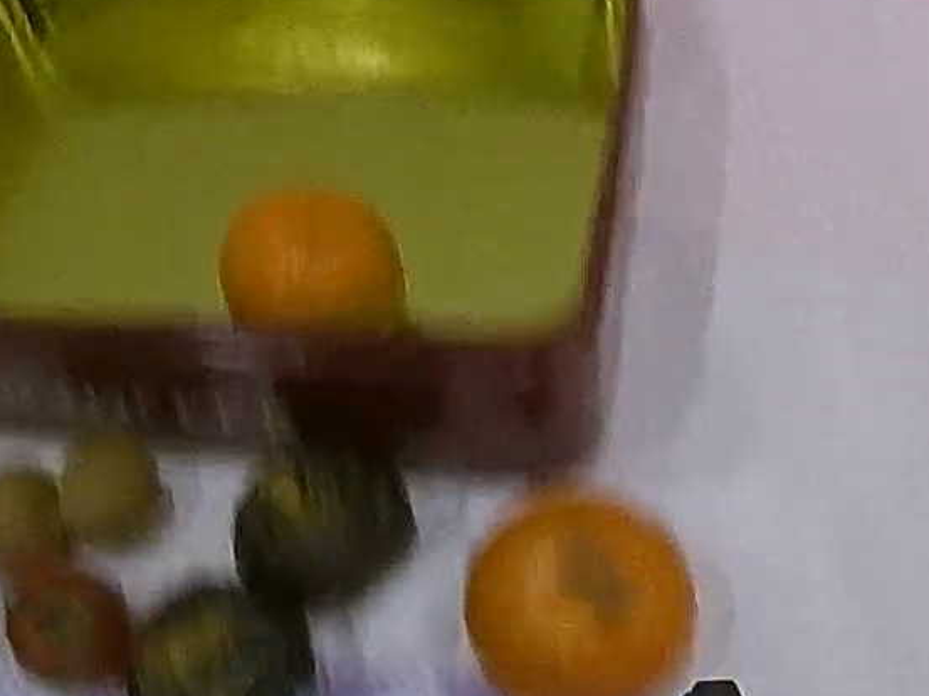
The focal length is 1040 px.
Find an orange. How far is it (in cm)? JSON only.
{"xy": [577, 589], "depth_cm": 17.8}
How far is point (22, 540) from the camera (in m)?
0.212
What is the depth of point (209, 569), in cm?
22.2
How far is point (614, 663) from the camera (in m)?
0.175
